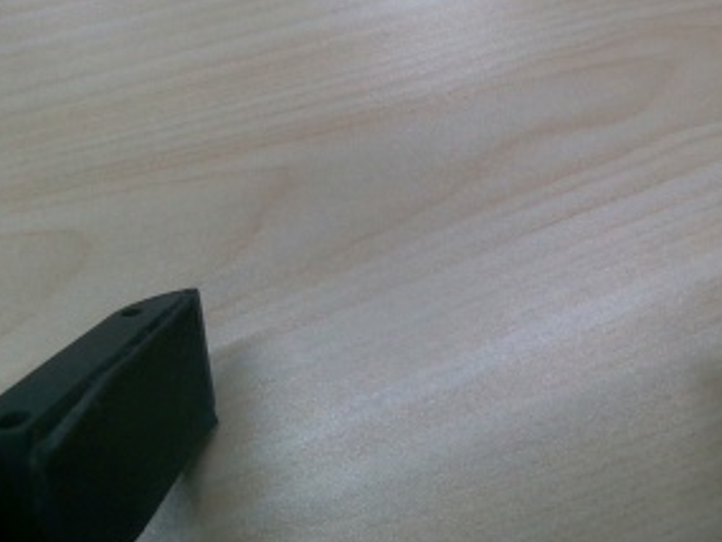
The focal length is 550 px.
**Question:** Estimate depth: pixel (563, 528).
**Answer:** 0.090 meters.

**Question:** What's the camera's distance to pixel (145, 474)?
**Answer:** 0.072 meters.

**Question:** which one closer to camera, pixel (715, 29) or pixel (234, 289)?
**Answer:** Pixel (234, 289).

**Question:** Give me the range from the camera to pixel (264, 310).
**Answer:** 0.113 meters.

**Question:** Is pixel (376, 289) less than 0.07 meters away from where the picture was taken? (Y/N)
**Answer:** N.

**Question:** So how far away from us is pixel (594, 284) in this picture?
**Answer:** 0.109 meters.

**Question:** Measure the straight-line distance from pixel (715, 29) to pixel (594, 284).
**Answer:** 0.089 meters.

